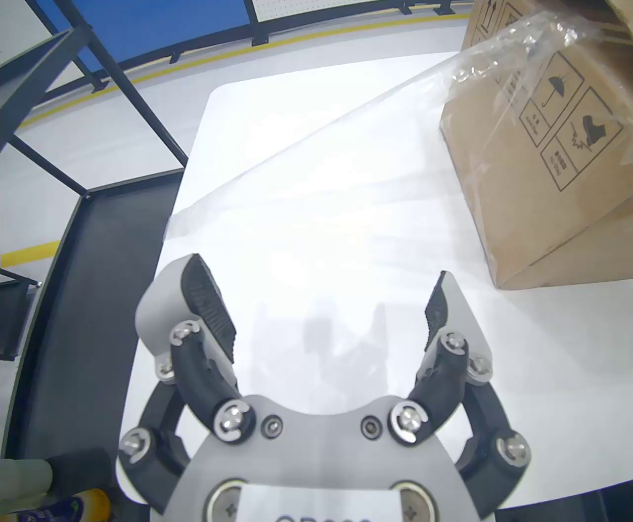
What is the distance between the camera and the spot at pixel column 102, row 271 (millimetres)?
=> roughly 536mm
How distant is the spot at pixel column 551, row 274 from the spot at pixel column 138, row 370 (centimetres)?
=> roughly 38.7cm
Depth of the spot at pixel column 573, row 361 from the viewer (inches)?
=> roughly 7.1in
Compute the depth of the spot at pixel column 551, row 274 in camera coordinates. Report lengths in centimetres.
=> roughly 18.0cm
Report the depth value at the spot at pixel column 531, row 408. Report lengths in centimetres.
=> roughly 17.2cm
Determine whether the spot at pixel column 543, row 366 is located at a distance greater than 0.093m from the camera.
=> yep
